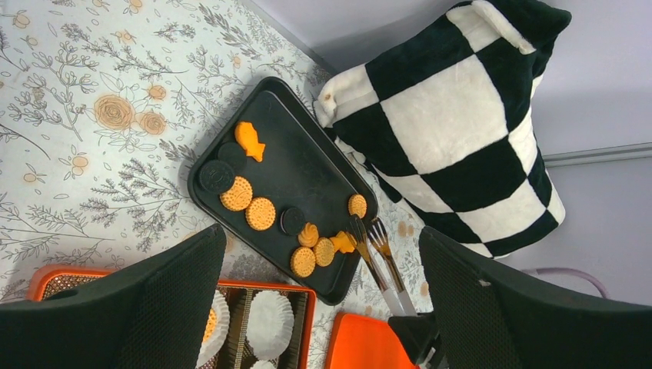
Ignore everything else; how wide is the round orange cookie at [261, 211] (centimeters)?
About 4.6 centimeters

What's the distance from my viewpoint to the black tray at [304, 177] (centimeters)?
About 56.4 centimeters

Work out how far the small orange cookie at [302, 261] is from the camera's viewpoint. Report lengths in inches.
About 20.9 inches

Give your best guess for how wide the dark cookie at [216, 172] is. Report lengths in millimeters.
About 44 millimeters

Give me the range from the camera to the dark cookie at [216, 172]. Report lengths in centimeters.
About 42.7 centimeters

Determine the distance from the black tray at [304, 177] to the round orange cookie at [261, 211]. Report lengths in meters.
About 0.113 meters

